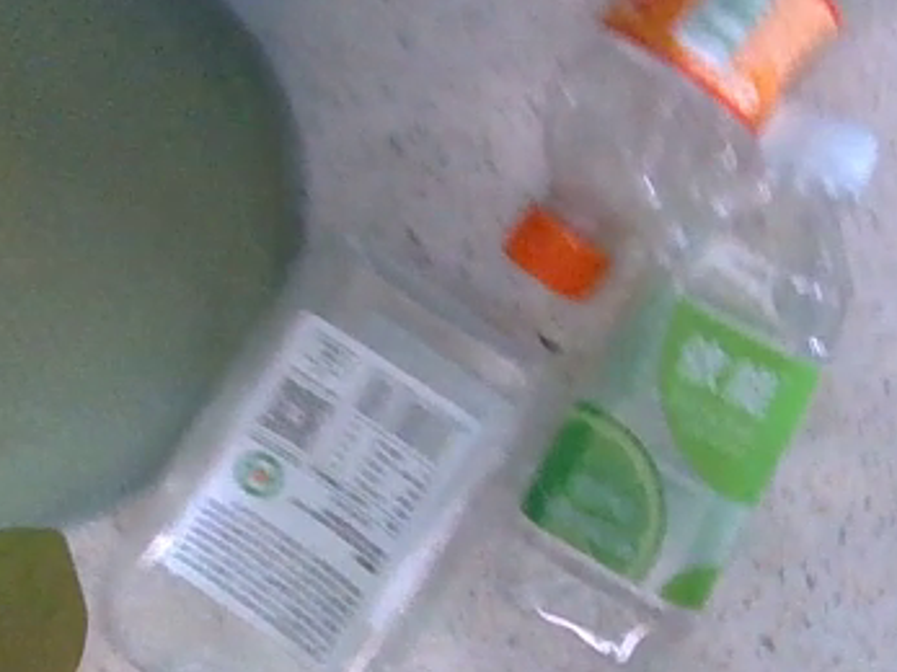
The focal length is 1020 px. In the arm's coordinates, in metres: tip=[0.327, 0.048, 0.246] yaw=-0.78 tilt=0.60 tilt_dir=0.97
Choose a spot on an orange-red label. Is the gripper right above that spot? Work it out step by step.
Orange-red label: at (717, 3)
Where the gripper would land: (656, 422)
Gap right in the image ≈ 0.019 m
Gap up in the image ≈ 0.110 m
Image right, in the arm's axes = (cos(yaw), sin(yaw)) = (cos(-0.78), sin(-0.78)) = (0.711, -0.703)
Image up, in the arm's axes = (-sin(yaw), cos(yaw)) = (0.703, 0.711)
Move = gap right · image right + gap up · image up = 0.019 · (0.711, -0.703) + 0.110 · (0.703, 0.711) = (0.091, 0.065) m
Target = tip + move = (0.327, 0.048) + (0.091, 0.065) = (0.418, 0.113) m
Distance to move = √(0.091² + 0.065²) = 0.112 m
Lined up (within 0.02 m)? 0.112 ≥ 0.02, so no
